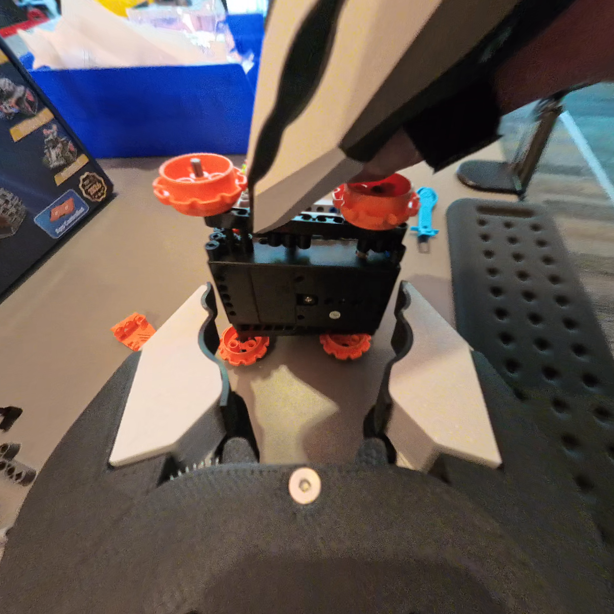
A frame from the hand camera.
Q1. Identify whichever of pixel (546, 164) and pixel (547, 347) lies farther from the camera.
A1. Pixel (546, 164) is the more distant one.

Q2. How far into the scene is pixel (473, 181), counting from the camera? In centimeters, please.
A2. Depth: 31.1 cm.

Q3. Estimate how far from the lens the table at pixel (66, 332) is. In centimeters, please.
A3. Depth: 22.7 cm.

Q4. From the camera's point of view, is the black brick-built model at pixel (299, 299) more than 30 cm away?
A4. No.

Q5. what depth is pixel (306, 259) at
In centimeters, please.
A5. Close to 13.5 cm.

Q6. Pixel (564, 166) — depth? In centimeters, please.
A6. I'd estimate 200.0 cm.

